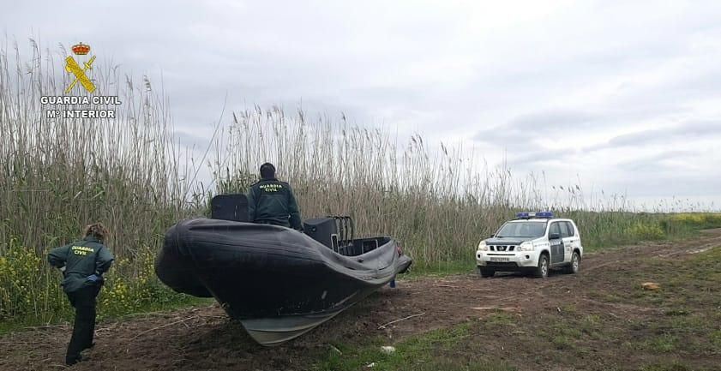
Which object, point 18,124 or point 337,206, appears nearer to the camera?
point 18,124

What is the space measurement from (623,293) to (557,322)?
289 cm

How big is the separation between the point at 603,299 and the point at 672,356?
10.6 feet

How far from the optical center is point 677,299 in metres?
8.22

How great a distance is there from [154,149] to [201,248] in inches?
197

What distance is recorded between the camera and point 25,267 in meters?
7.22

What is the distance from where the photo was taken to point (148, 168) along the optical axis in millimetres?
9133

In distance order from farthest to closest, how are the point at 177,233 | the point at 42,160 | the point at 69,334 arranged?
the point at 42,160, the point at 69,334, the point at 177,233

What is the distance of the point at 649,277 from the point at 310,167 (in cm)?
691

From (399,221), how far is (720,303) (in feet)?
22.3

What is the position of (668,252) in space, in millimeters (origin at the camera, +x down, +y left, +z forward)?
(2057, -9466, 17531)

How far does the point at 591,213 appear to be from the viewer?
2300 cm

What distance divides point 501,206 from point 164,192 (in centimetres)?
1027

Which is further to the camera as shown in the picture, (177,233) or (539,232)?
(539,232)

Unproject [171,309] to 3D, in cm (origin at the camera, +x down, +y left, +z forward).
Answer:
(181, 275, 830)

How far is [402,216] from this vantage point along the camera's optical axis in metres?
13.3

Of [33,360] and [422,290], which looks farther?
[422,290]

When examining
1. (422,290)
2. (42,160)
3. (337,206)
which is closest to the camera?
(42,160)

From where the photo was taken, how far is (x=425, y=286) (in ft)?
33.8

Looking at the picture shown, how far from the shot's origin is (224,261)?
4.83 metres

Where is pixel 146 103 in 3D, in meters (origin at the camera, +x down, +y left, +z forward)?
(-1.33, 3.47, 9.23)

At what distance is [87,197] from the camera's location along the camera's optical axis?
8.40m

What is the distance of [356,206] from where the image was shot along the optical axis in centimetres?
1221
